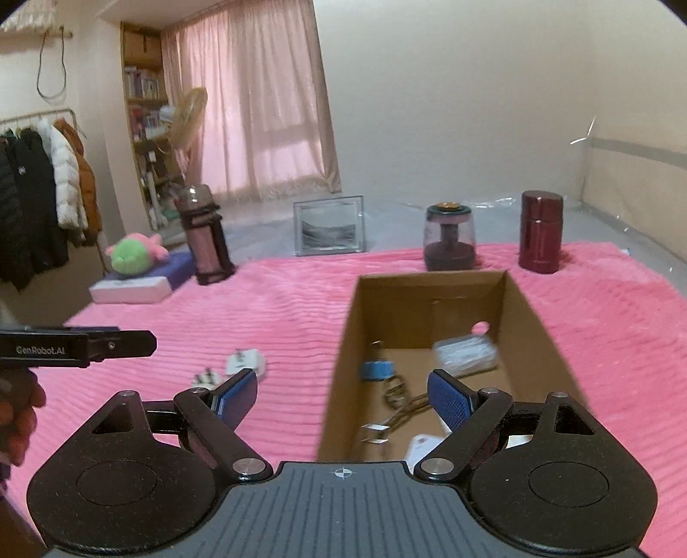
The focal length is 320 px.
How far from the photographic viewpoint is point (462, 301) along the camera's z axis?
1.426ft

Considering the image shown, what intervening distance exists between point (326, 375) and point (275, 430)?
11.9 centimetres

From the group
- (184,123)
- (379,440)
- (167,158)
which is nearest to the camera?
(379,440)

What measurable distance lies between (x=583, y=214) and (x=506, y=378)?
1.137 metres

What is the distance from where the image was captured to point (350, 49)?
44.52 inches

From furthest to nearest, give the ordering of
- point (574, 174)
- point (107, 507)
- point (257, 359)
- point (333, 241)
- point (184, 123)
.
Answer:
point (184, 123), point (574, 174), point (333, 241), point (257, 359), point (107, 507)

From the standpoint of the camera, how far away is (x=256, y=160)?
2145mm

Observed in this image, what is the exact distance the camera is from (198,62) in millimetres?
1824

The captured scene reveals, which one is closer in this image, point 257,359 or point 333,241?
point 257,359

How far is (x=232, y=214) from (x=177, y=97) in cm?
120.4

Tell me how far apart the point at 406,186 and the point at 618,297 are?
1061mm

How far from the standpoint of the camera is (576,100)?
1.010 meters

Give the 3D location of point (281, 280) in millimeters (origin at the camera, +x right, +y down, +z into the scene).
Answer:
(-147, -38, 772)

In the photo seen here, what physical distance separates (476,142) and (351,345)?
1.294 m

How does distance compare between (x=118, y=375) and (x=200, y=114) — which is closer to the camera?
(x=118, y=375)

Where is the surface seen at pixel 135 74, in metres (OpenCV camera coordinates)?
(-1.590, -1.715, 1.647)

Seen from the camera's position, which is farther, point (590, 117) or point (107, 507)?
point (590, 117)

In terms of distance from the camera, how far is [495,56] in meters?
1.029

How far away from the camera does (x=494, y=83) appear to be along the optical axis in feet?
3.592

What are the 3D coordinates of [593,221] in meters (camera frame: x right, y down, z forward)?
(1.004, -0.301, 0.974)

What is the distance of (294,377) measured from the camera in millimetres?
479

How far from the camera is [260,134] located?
81.00 inches

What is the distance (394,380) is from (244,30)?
255.1cm
